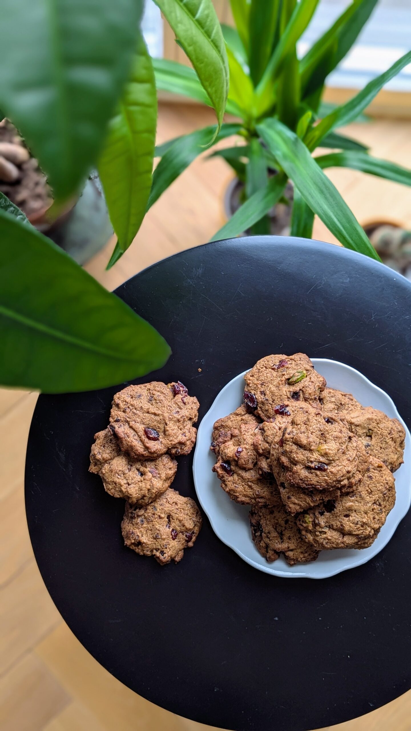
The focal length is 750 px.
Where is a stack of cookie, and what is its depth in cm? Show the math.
Position in the image: (306, 461)
Opposite edges: (254, 366), (356, 547)
Size in the image = √((356 − 254)² + (547 − 366)²) = 208 px
Physical size ≈ 15.0 cm
Depth = focal length × physical size ÷ size in the image = 750 × 15.0 ÷ 208 = 54.1 cm
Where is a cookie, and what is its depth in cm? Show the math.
Position in the image: (352, 512)
Opposite edges: (311, 544), (393, 481)
Size in the image = √((393 − 311)² + (544 − 481)²) = 103 px
Physical size ≈ 7.3 cm
Depth = focal length × physical size ÷ size in the image = 750 × 7.3 ÷ 103 = 53.2 cm
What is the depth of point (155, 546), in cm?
54.9
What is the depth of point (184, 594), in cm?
55.4
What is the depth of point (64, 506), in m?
0.564
